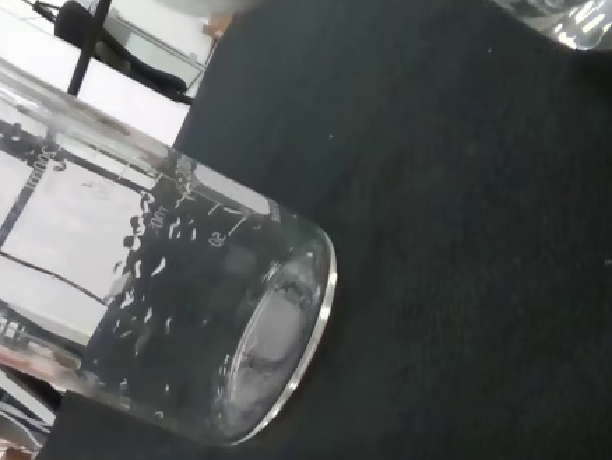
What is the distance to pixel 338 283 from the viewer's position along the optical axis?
8.11 inches

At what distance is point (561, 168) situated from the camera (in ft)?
0.474

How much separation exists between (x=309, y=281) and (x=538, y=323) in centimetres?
8.2

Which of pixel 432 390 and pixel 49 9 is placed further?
pixel 49 9

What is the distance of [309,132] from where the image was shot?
29.1 centimetres

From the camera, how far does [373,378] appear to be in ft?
0.548

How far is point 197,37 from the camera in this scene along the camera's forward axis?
4.040m

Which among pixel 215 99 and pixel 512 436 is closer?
pixel 512 436

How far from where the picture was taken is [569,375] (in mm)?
118

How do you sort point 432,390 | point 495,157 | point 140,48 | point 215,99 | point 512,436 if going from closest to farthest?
point 512,436 < point 432,390 < point 495,157 < point 215,99 < point 140,48

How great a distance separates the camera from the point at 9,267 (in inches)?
6.97

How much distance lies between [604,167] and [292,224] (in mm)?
93

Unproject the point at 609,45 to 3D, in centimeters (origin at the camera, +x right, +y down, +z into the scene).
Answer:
(5.0, -3.0, 14.2)

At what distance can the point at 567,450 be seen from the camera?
0.111m

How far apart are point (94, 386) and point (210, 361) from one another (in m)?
0.027

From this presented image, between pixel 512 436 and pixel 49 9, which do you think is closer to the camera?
pixel 512 436

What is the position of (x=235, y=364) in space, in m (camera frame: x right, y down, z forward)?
(-0.016, 0.031, 0.196)

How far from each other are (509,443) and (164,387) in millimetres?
96

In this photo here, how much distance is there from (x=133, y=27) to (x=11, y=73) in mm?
3908

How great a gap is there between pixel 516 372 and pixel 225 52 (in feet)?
1.489

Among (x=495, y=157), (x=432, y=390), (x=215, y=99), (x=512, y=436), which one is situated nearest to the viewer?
(x=512, y=436)

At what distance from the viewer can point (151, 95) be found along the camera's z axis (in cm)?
325.1

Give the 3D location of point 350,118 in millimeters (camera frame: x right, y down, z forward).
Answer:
(13, -34, 260)
